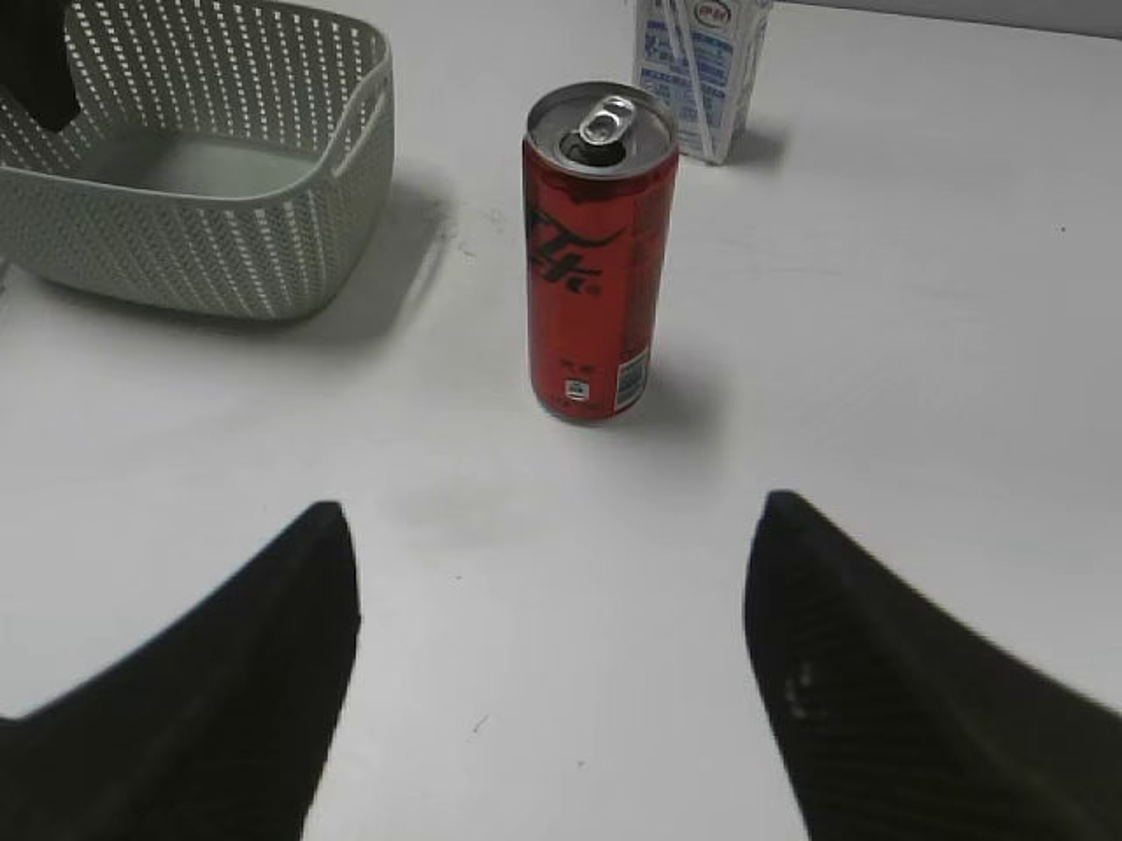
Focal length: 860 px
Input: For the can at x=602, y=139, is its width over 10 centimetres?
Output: no
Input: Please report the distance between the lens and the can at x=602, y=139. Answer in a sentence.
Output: Along the camera's viewing axis, the can at x=602, y=139 is 29.1 centimetres out.
